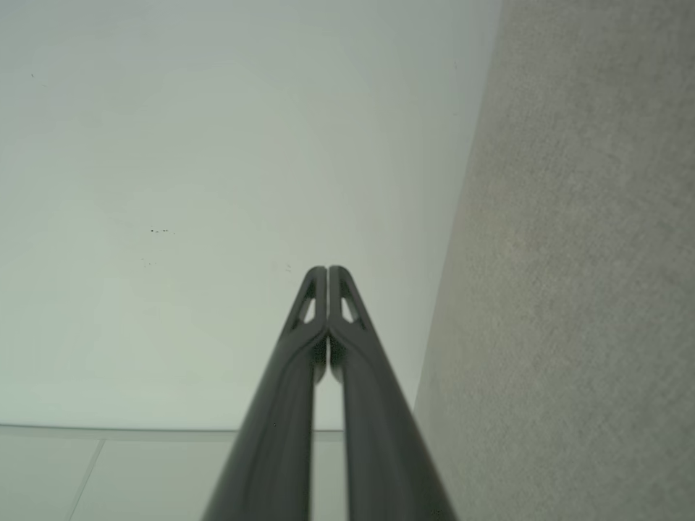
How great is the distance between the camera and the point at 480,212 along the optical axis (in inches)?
11.82

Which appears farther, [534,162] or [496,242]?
[496,242]

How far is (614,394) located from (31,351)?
0.950 metres

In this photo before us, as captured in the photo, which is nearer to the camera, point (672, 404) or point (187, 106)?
point (672, 404)

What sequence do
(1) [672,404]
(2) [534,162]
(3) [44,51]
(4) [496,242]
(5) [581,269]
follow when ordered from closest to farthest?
(1) [672,404] → (5) [581,269] → (2) [534,162] → (4) [496,242] → (3) [44,51]

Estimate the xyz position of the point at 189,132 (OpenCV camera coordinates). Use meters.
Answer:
(-0.244, -0.198, 0.527)

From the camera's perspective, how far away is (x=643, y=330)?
0.152m

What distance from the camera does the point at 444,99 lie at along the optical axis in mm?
526

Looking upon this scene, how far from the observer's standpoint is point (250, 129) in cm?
53.1

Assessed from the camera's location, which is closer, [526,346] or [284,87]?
[526,346]

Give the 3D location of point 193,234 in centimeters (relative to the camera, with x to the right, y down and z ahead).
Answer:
(-26.8, -4.6, 59.9)

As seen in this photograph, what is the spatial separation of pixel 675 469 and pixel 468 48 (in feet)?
1.699

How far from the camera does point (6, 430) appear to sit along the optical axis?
77.4 centimetres

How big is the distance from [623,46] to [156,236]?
2.068 feet

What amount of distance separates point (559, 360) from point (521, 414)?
5.9cm

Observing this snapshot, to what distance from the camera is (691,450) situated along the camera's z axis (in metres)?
0.133

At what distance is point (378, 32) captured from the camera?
1.577ft

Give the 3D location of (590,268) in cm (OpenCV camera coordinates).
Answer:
(12.0, 0.4, 18.0)

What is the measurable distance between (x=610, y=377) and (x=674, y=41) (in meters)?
0.142

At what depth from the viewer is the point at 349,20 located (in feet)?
1.549

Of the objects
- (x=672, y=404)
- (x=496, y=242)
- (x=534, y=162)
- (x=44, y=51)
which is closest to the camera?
(x=672, y=404)

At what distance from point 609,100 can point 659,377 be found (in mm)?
123

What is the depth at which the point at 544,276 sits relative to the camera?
216 millimetres
